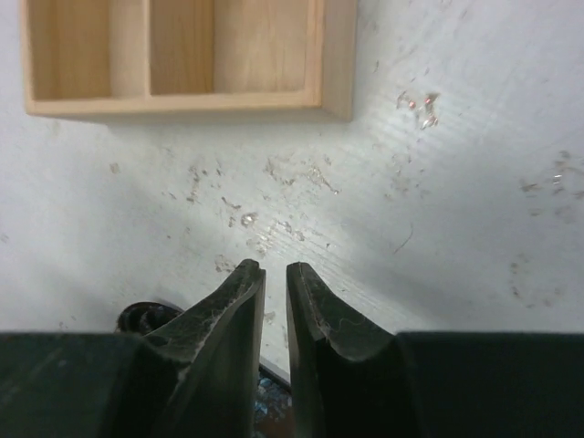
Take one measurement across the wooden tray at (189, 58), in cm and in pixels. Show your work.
Actual size ≈ 16.4 cm
Opposite edges: (23, 59), (353, 59)
Size in the image = 353 − 23 = 330 px
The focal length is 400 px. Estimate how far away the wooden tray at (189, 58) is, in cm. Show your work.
Depth = focal length × actual size ÷ size in the image = 400 × 16.4 ÷ 330 = 19.9 cm
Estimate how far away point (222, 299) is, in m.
0.099
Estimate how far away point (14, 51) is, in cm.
27.5
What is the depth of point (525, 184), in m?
0.170
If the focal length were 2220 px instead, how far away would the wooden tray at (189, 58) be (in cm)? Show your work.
Depth = focal length × actual size ÷ size in the image = 2220 × 16.4 ÷ 330 = 110.3 cm
